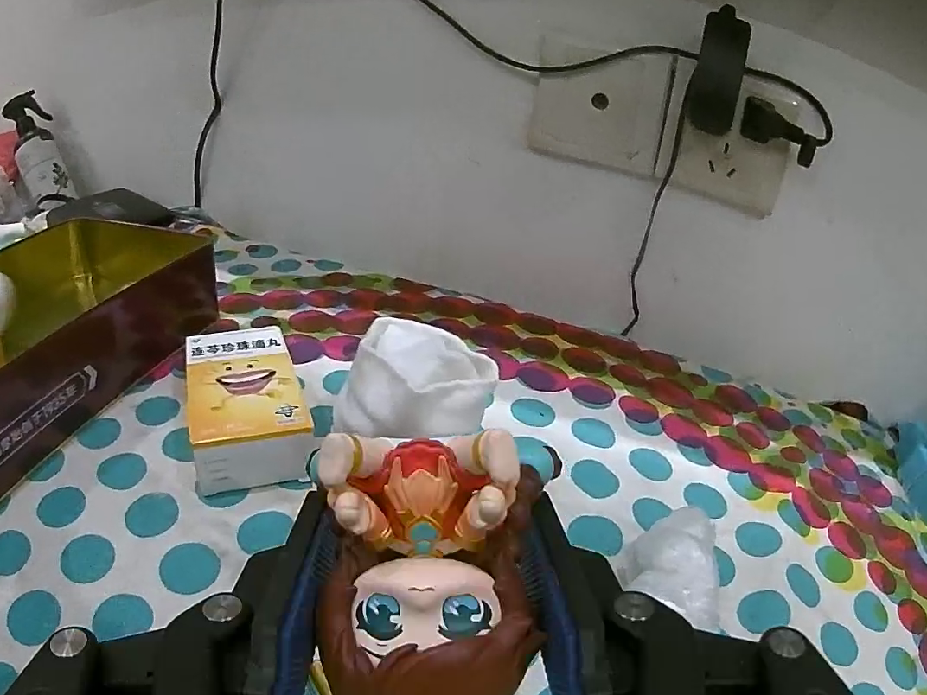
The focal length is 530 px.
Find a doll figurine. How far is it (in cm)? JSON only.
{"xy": [426, 499], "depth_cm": 10.1}
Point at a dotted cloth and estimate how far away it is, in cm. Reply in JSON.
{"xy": [109, 541], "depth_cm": 17.7}
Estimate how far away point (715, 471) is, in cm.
24.9
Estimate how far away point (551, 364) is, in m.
0.324
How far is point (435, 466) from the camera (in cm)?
10.3
